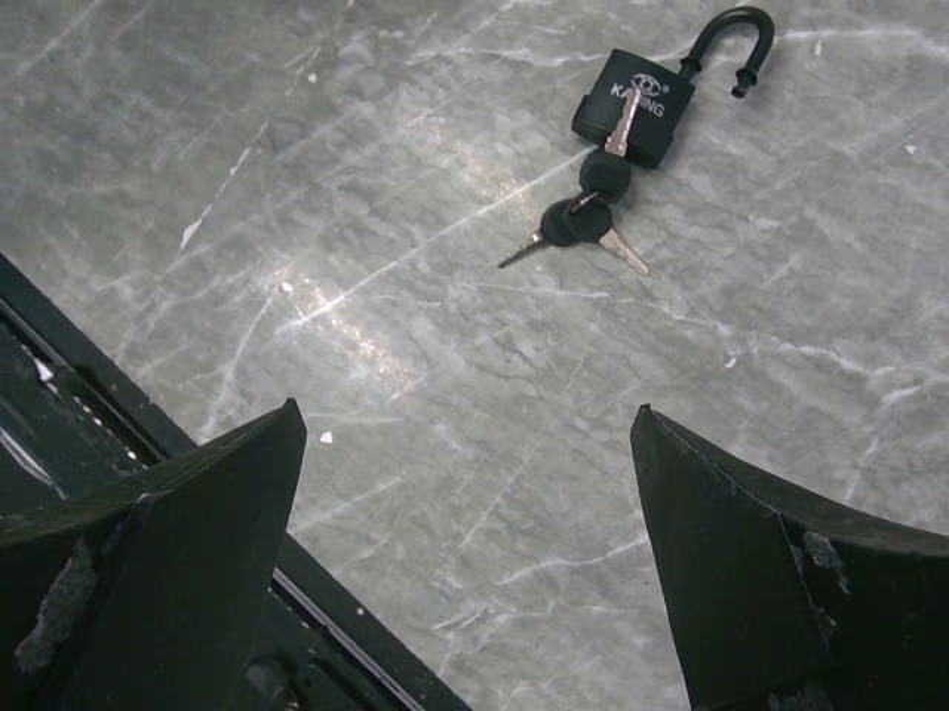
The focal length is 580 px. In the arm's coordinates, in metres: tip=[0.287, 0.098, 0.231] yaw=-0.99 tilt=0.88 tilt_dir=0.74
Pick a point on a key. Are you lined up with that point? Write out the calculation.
Key: at (604, 171)
Going straight down, the gripper lands at: (551, 379)
Offset right in the picture ~ 0.033 m
Offset up in the picture ~ 0.120 m
Picture right, in the arm's axes = (cos(yaw), sin(yaw)) = (cos(-0.99), sin(-0.99)) = (0.549, -0.836)
Picture up, in the arm's axes = (-sin(yaw), cos(yaw)) = (0.836, 0.549)
Move = offset right * picture right + offset up * picture up = 0.033 * (0.549, -0.836) + 0.120 * (0.836, 0.549) = (0.118, 0.038) m
New position = tip + move = (0.287, 0.098) + (0.118, 0.038) = (0.405, 0.136) m
Length of the move = sqrt(0.118**2 + 0.038**2) = 0.124 m
Lined up (within 0.02 m)? 0.124 >= 0.02, so no
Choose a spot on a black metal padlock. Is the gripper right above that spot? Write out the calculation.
Black metal padlock: at (668, 89)
Going straight down, the gripper lands at: (551, 379)
Offset right in the picture ~ 0.068 m
Offset up in the picture ~ 0.164 m
Picture right, in the arm's axes = (cos(yaw), sin(yaw)) = (cos(-0.99), sin(-0.99)) = (0.549, -0.836)
Picture up, in the arm's axes = (-sin(yaw), cos(yaw)) = (0.836, 0.549)
Move = offset right * picture right + offset up * picture up = 0.068 * (0.549, -0.836) + 0.164 * (0.836, 0.549) = (0.174, 0.033) m
New position = tip + move = (0.287, 0.098) + (0.174, 0.033) = (0.461, 0.131) m
Length of the move = sqrt(0.174**2 + 0.033**2) = 0.177 m
Lined up (within 0.02 m)? 0.177 >= 0.02, so no
